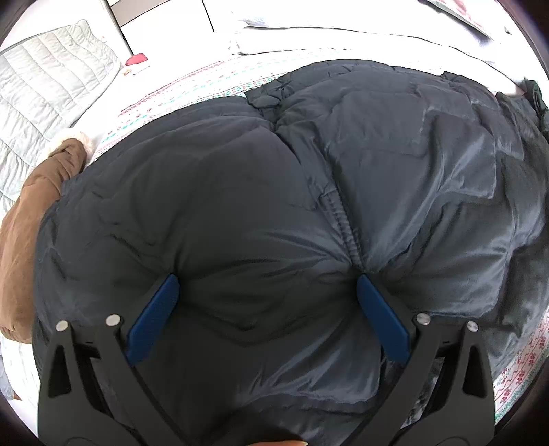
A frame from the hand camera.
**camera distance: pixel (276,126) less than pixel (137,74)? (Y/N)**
Y

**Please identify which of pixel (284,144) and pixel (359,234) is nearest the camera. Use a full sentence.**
Looking at pixel (284,144) and pixel (359,234), the camera sits closer to pixel (359,234).

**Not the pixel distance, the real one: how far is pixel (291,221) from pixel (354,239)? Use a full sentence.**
The actual distance between pixel (291,221) and pixel (354,239) is close to 41 millimeters.

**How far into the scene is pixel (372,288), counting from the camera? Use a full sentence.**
The range from the camera to pixel (372,288) is 94 millimeters.

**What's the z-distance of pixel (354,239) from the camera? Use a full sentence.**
The range from the camera to pixel (354,239) is 119 millimeters.

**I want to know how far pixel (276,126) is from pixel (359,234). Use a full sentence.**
A string stretched from pixel (276,126) to pixel (359,234) would measure 112 millimeters.

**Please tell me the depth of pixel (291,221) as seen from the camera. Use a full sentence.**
The z-distance from the camera to pixel (291,221) is 122 millimeters.

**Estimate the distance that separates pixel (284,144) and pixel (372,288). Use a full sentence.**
From pixel (284,144) to pixel (372,288) it is 113 millimeters.

